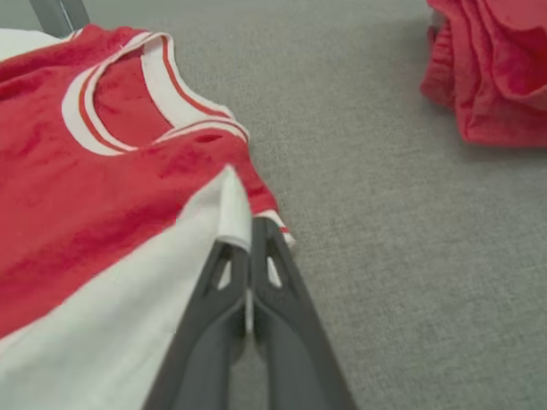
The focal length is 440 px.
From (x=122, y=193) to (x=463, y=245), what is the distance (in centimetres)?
13.3

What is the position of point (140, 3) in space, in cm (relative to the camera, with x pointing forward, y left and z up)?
(66.1, 20.4, 31.4)

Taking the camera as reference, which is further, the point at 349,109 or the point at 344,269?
the point at 349,109

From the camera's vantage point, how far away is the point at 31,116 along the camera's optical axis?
0.237m

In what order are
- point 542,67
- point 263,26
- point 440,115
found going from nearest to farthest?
point 542,67
point 440,115
point 263,26

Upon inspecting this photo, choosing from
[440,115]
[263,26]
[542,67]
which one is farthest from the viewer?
[263,26]

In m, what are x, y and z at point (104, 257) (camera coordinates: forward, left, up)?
(0.167, 0.065, -0.021)

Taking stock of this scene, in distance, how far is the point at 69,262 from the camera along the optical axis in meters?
0.165

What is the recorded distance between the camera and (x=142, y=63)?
0.903 ft

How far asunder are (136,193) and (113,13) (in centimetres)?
60.8

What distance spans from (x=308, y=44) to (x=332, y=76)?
0.047m

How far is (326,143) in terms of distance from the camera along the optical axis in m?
0.215

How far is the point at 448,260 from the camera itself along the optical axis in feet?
0.550

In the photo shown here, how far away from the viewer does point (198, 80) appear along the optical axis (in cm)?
26.7

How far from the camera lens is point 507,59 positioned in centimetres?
18.2

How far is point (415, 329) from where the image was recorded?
0.496 feet

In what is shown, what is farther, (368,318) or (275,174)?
(275,174)

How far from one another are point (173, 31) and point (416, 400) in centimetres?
29.8

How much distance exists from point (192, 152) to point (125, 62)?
0.136 metres

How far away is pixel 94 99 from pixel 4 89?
71mm

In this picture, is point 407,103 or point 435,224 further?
point 407,103

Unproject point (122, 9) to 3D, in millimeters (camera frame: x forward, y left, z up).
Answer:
(662, 234, 305)

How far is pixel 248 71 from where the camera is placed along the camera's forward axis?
0.269 metres
